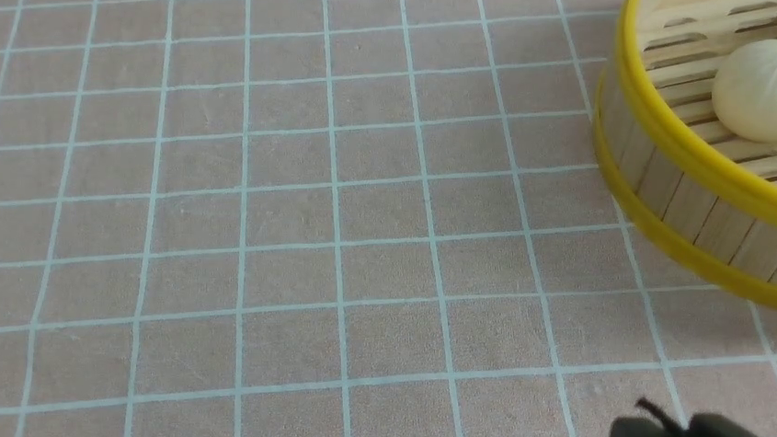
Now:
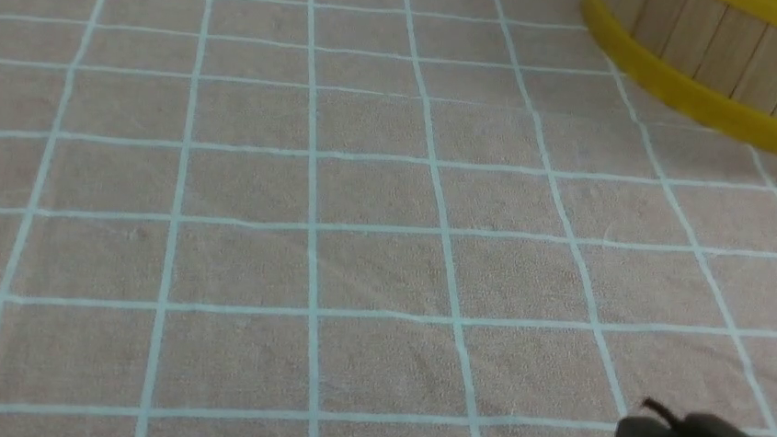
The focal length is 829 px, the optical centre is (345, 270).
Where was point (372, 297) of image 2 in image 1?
out of view
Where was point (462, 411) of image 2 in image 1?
out of view
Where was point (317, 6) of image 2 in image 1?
[341, 186]
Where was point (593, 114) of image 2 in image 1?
[600, 286]
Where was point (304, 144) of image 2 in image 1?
[337, 374]
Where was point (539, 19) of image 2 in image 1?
[550, 162]
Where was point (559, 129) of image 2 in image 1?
[567, 312]
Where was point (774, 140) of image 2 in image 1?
[774, 300]
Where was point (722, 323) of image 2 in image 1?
out of view
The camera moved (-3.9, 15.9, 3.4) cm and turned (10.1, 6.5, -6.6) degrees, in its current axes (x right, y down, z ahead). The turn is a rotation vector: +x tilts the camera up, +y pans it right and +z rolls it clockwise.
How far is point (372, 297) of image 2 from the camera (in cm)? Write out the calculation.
Same point in image 1: out of view, so can't triangulate
Depth by eye ≈ 27.7 cm
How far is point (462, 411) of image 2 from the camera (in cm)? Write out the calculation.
Same point in image 1: out of view, so can't triangulate
Depth by eye ≈ 24.9 cm
